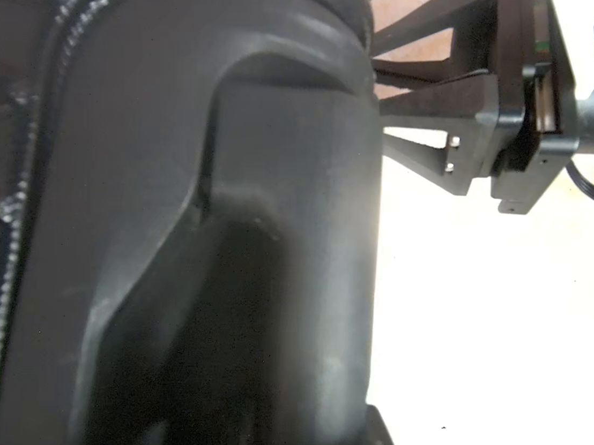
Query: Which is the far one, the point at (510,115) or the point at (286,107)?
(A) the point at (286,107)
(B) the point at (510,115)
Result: B
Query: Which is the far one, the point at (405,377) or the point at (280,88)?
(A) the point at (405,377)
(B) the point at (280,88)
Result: A
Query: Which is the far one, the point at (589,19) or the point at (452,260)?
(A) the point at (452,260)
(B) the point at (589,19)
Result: A
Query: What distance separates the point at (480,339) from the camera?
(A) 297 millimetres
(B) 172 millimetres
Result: A
